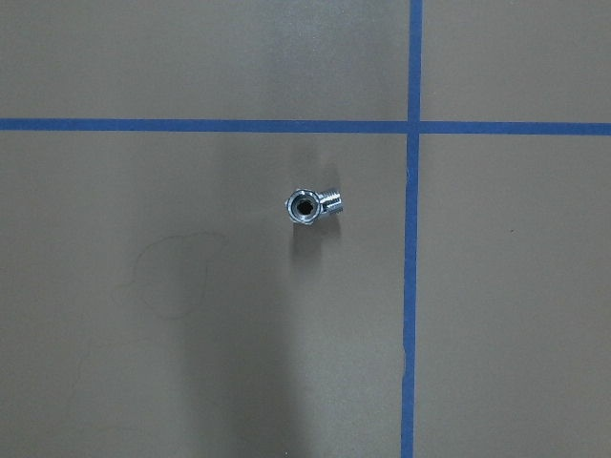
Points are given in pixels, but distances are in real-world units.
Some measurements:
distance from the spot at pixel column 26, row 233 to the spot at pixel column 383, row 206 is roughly 30.2 centimetres
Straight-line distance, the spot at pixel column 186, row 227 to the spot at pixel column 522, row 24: 32.4 centimetres.
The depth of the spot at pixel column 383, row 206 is 36.4 centimetres.
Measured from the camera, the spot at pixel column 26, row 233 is 37.3 centimetres away.
